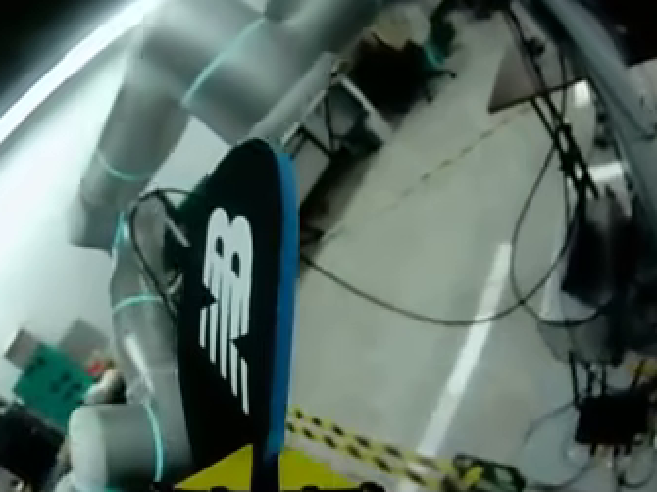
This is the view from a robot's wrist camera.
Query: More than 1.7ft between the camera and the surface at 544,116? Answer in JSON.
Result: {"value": true}
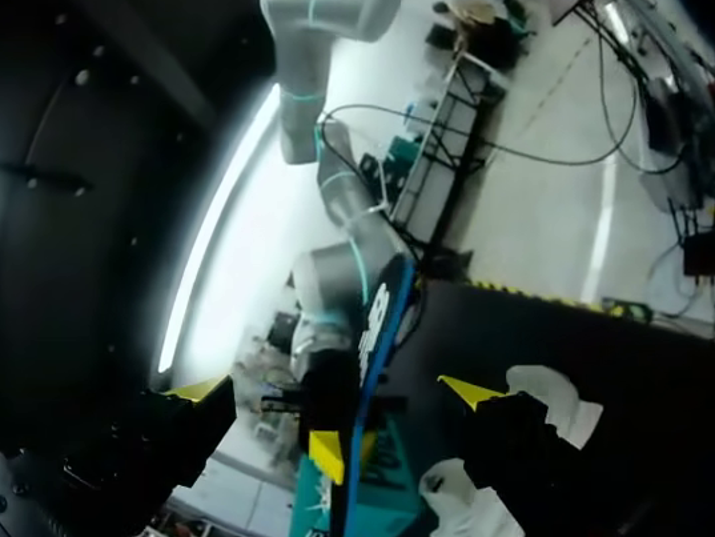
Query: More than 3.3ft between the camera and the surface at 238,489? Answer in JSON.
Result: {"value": true}
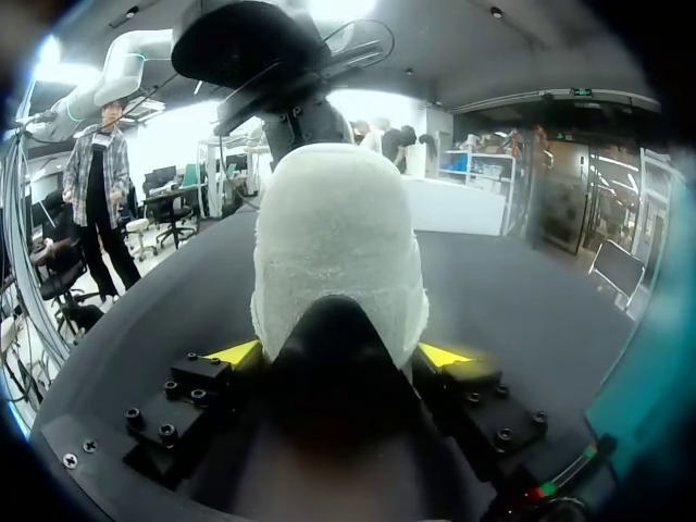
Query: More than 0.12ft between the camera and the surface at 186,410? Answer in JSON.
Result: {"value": true}
